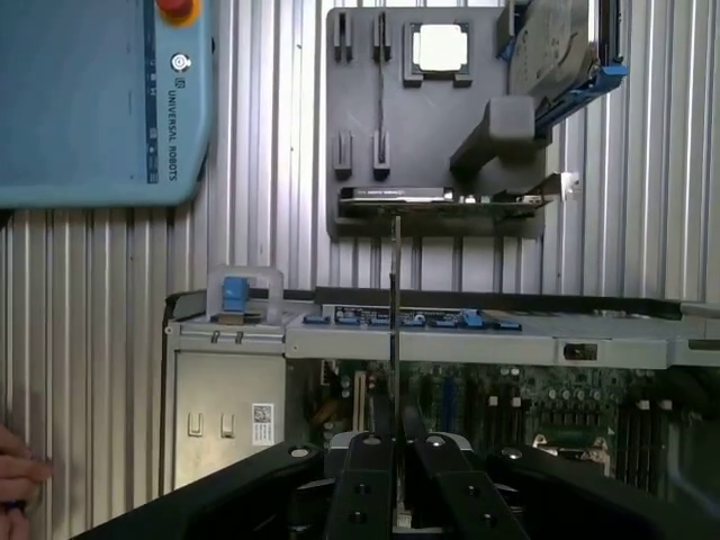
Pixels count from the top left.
1. How much distance lies between the surface at (x=653, y=253) and the surface at (x=698, y=285), point to point?
[A] 10.7 centimetres
[B] 5.4 centimetres
[B] 5.4 centimetres
2. Range to the surface at (x=698, y=285)?
[A] 42.7 centimetres
[B] 65.8 centimetres
[A] 42.7 centimetres
3. whether the surface at (x=653, y=253) is farther from the viewer than the surface at (x=696, y=356)
[A] Yes
[B] No
[A] Yes
